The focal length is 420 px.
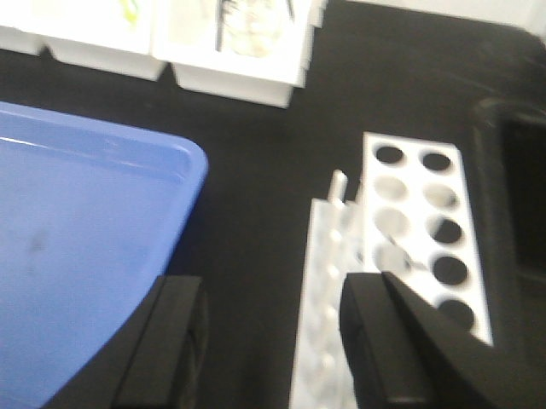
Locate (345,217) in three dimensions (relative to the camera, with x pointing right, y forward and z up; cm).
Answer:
(6.1, 36.0, -2.0)

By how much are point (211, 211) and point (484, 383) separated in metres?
0.339

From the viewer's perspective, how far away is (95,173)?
41.4 cm

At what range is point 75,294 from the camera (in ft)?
1.106

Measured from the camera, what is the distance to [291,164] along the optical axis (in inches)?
17.09

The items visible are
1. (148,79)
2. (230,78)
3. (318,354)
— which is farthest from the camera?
(148,79)

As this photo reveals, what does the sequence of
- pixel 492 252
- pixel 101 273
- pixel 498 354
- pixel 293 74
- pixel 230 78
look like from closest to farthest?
pixel 498 354 → pixel 101 273 → pixel 492 252 → pixel 293 74 → pixel 230 78

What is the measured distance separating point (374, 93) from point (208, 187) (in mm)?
239

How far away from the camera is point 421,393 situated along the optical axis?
0.247 ft

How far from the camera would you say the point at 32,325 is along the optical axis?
1.050 ft

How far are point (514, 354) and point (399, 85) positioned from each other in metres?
0.323

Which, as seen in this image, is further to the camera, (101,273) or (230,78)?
(230,78)

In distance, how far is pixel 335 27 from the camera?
1.962 ft

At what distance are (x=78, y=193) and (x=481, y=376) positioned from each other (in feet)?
1.301

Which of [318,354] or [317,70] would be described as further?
[317,70]

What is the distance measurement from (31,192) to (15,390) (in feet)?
0.597

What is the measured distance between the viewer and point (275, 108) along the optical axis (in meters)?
0.486

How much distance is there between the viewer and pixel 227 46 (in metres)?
0.494

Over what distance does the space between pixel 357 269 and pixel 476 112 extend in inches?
12.56

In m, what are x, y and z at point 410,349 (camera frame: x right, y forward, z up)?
(0.027, 0.085, -0.031)

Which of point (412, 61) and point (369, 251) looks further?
point (412, 61)

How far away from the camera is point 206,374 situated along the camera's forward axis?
0.306 meters

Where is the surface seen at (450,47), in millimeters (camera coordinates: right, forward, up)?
(240, 577, 199)
